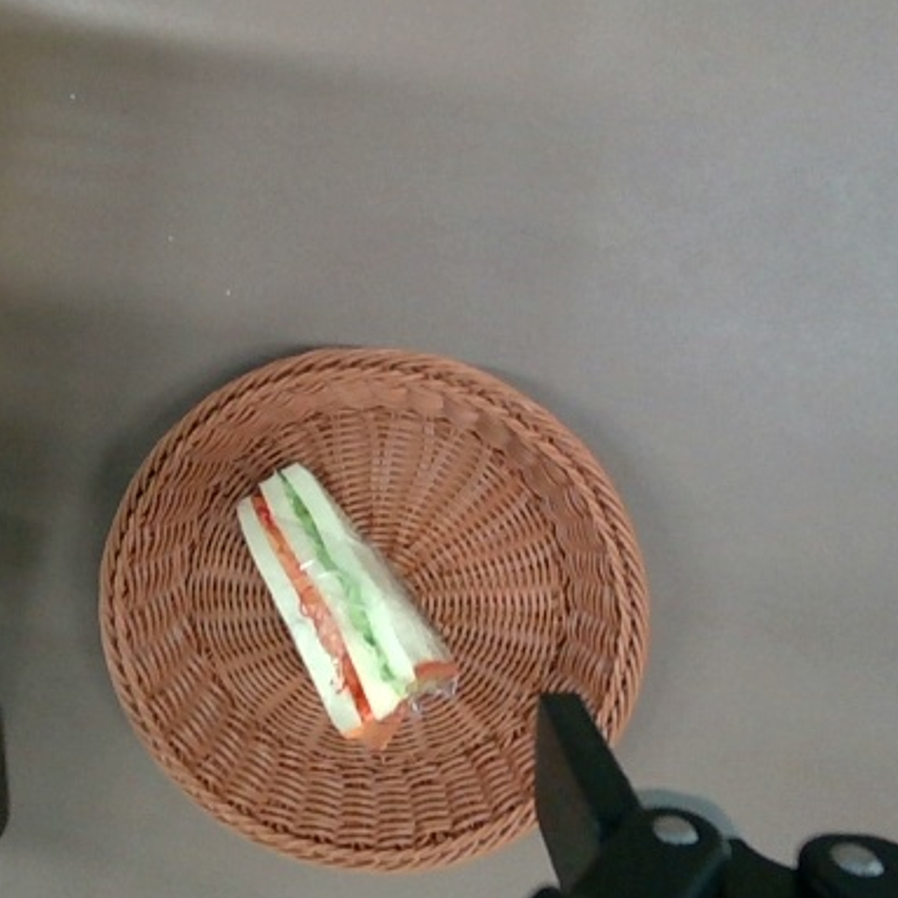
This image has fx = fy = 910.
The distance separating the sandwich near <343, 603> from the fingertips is 0.28m.
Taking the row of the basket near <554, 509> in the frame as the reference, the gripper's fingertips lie below it.
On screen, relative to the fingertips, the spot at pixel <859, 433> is higher.
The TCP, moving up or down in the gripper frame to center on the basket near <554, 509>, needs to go 0.06m down.
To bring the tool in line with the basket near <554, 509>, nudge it right.
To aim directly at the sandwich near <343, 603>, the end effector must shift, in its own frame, down.
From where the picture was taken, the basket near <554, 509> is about 0.50m away.
